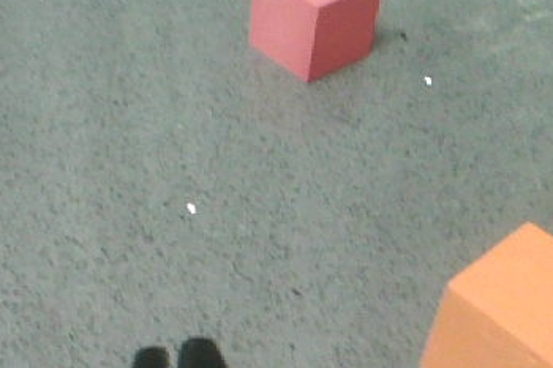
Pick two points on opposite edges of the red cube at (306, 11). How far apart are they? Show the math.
Actual size ≈ 8.3 cm
Edges: (251, 2), (373, 23)
Size in pixels = √((373 − 251)² + (23 − 2)²) = 124 px
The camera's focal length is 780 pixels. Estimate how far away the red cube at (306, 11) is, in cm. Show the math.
Depth = focal length × actual size ÷ size in pixels = 780 × 8.3 ÷ 124 = 52.2 cm
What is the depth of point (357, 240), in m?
0.428
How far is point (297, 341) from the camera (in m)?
0.380
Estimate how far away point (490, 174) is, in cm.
46.7
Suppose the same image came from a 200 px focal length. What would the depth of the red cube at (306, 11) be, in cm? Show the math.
Depth = focal length × actual size ÷ size in pixels = 200 × 8.3 ÷ 124 = 13.4 cm
